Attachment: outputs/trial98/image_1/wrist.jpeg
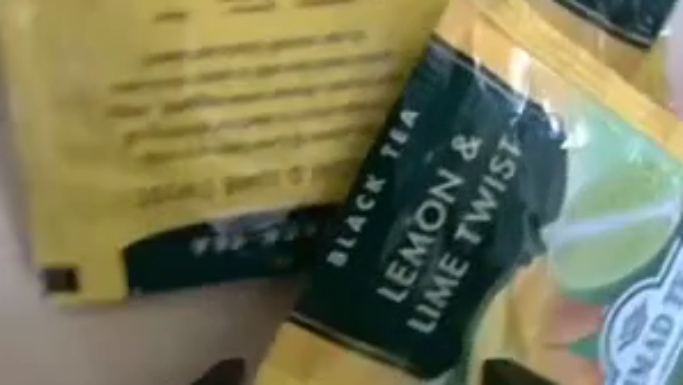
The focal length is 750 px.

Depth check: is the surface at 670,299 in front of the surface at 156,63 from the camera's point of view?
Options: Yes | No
No

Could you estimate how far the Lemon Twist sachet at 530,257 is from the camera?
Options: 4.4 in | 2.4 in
4.4 in

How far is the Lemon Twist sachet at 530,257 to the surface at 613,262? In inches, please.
0.6 in

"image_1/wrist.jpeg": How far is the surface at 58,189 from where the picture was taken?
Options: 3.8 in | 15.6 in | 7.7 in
3.8 in

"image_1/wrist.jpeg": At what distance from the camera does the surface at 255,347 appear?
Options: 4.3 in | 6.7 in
4.3 in

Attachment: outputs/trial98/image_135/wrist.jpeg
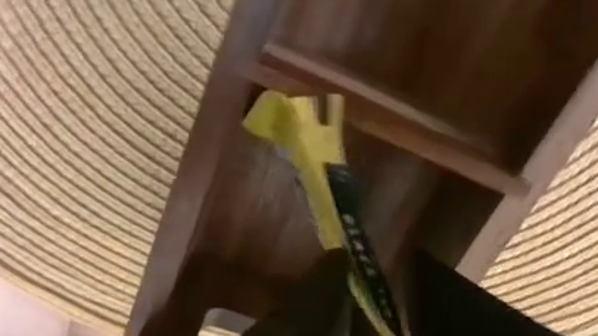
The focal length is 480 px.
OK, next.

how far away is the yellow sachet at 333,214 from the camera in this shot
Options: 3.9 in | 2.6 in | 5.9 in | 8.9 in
3.9 in

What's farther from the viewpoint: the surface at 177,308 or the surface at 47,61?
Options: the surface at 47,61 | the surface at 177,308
the surface at 47,61

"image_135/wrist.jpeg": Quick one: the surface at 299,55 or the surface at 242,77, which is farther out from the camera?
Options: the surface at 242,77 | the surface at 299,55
the surface at 299,55

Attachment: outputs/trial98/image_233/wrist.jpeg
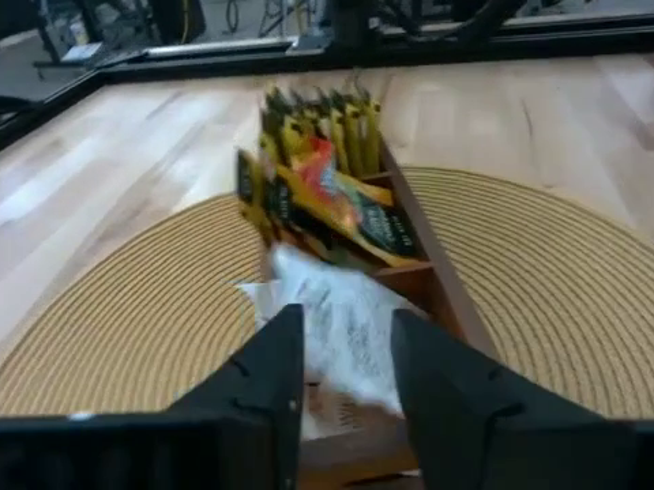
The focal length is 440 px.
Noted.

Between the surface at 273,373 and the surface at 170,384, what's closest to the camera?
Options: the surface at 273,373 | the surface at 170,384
the surface at 273,373

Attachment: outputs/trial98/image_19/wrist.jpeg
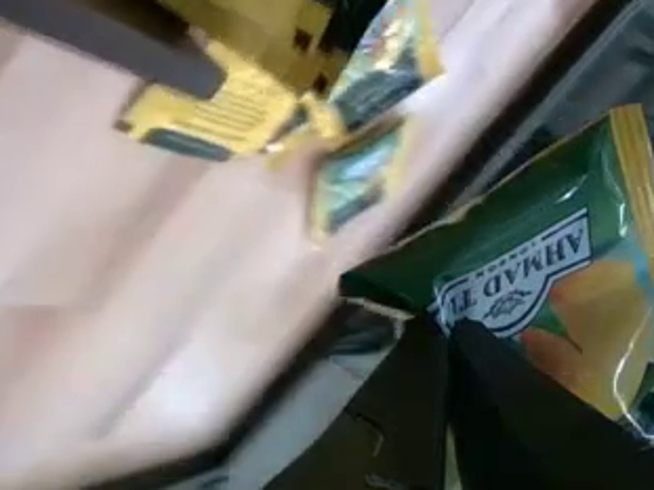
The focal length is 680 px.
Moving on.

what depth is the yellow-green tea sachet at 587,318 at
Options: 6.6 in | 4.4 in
4.4 in

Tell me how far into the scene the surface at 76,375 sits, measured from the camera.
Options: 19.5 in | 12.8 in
12.8 in

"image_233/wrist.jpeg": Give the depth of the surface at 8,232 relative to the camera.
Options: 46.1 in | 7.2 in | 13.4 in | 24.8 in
13.4 in

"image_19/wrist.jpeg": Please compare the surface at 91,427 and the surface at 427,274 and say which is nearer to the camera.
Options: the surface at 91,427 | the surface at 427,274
the surface at 427,274

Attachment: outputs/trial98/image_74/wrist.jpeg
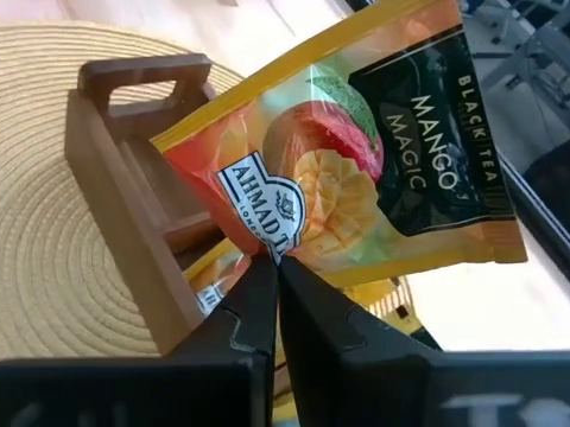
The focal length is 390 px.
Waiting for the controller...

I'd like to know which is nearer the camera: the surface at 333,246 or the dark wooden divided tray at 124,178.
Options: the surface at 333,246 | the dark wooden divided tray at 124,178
the surface at 333,246

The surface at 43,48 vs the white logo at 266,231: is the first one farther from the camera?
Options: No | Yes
Yes

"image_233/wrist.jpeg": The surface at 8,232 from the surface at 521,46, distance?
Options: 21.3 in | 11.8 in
21.3 in

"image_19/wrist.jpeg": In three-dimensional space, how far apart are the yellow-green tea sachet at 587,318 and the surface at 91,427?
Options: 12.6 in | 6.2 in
12.6 in

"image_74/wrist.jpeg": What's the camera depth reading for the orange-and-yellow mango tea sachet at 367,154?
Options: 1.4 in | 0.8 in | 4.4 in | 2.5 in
4.4 in

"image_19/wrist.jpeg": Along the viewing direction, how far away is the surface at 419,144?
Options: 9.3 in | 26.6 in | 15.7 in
15.7 in

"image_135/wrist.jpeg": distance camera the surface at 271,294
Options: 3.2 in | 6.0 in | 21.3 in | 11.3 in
6.0 in

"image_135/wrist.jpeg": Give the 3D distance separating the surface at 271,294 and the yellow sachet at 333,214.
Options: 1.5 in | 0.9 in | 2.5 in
2.5 in

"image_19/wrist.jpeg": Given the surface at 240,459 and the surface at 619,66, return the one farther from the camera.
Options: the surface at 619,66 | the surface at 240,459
the surface at 619,66

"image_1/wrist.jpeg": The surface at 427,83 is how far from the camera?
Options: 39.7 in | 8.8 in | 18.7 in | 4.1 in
4.1 in

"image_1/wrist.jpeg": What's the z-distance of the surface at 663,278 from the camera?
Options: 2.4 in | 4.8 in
4.8 in

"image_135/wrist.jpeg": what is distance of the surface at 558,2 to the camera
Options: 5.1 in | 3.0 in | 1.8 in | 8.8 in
5.1 in

